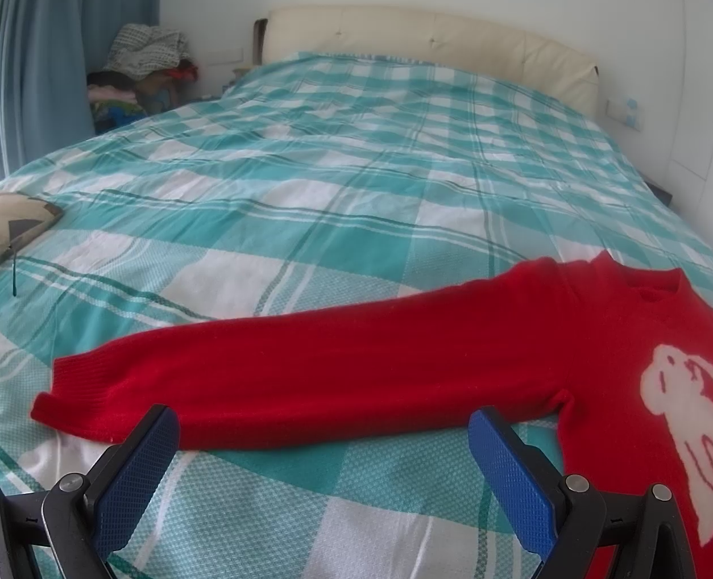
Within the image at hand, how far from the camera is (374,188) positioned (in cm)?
42.6

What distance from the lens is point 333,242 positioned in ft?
1.032

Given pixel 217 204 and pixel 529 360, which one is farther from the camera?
pixel 217 204

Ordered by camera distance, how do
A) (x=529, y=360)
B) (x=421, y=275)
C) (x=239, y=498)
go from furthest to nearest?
(x=421, y=275), (x=529, y=360), (x=239, y=498)

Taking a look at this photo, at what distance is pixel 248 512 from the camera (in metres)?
0.130

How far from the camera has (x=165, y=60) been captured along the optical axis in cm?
144.7

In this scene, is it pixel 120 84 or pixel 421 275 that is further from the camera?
pixel 120 84

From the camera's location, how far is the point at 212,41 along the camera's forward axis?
5.113 ft

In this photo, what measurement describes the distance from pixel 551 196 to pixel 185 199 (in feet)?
1.873

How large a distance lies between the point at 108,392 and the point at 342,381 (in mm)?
148

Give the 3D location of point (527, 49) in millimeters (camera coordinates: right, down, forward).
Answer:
(799, -1085, 1177)

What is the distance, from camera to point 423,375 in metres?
0.200

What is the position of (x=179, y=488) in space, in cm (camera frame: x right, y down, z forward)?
(-8.3, 9.5, 13.3)

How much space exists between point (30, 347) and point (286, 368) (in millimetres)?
216

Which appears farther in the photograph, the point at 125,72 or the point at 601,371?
the point at 125,72

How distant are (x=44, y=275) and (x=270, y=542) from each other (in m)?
0.332

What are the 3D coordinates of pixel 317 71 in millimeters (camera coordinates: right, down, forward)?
(-141, -920, 1272)

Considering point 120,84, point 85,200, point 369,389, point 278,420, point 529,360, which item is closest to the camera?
point 278,420

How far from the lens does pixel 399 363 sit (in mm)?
207

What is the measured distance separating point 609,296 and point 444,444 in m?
0.243

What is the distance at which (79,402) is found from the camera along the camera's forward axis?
0.160 meters

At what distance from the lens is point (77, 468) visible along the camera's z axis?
12.6 cm

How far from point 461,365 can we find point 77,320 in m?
0.289
